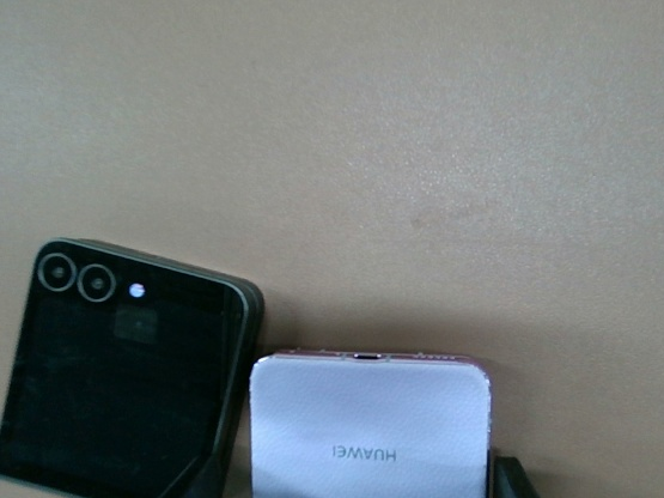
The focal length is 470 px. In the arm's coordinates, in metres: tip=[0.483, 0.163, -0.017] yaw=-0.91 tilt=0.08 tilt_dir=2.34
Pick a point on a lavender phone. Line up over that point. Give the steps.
Lavender phone: at (371, 461)
Going straight down, the gripper lands at: (357, 467)
Offset right in the image ≈ 0.008 m
Offset up in the image ≈ 0.014 m
Image right, in the arm's axes = (cos(yaw), sin(yaw)) = (cos(-0.91), sin(-0.91)) = (0.614, -0.790)
Image up, in the arm's axes = (-sin(yaw), cos(yaw)) = (0.790, 0.614)
Move = offset right × image right + offset up × image up = 0.008 × (0.614, -0.790) + 0.014 × (0.790, 0.614) = (0.016, 0.002) m
Target = tip + move = (0.483, 0.163) + (0.016, 0.002) = (0.499, 0.165) m
Distance to move = √(0.016² + 0.002²) = 0.016 m
Lined up to begin with (within 0.02 m)? 0.016 < 0.02, so yes
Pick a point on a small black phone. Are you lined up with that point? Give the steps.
Small black phone: at (121, 371)
Going straight down, the gripper lands at: (357, 467)
Offset right in the image ≈ -0.071 m
Offset up in the image ≈ 0.040 m
Image right, in the arm's axes = (cos(yaw), sin(yaw)) = (cos(-0.91), sin(-0.91)) = (0.614, -0.790)
Image up, in the arm's axes = (-sin(yaw), cos(yaw)) = (0.790, 0.614)
Move = offset right × image right + offset up × image up = -0.071 × (0.614, -0.790) + 0.040 × (0.790, 0.614) = (-0.012, 0.081) m
Target = tip + move = (0.483, 0.163) + (-0.012, 0.081) = (0.471, 0.244) m
Distance to move = √((-0.012)² + 0.081²) = 0.082 m
Lined up (within 0.02 m)? 0.082 ≥ 0.02, so no
